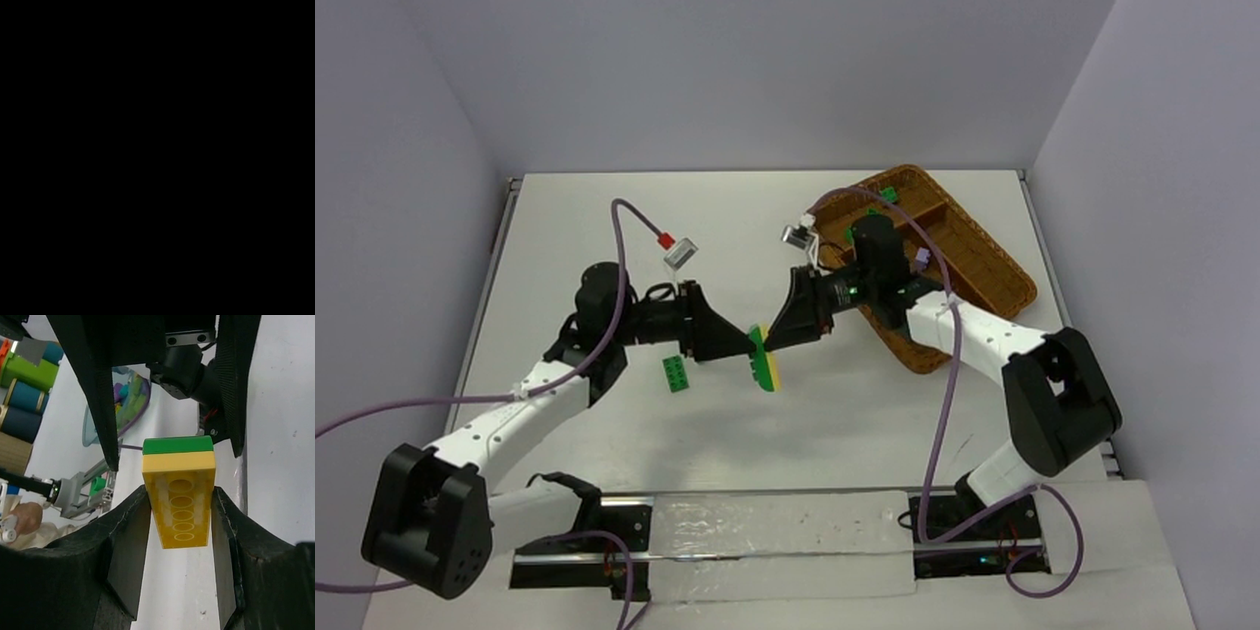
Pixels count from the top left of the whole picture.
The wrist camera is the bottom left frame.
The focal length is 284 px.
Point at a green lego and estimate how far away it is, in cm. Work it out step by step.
Location: (177, 445)
Edges: (142, 447), (212, 443)
Size in the image = √((212 - 142)² + (447 - 443)²) = 70 px
Physical size ≈ 3.2 cm
Distance from the camera = focal length · physical size / size in the image = 284 · 3.2 / 70 = 13.0 cm
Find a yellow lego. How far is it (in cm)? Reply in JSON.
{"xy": [179, 504], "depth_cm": 14.6}
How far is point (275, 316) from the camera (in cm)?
47.4
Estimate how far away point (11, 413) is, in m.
2.128
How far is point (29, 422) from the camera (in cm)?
217.8
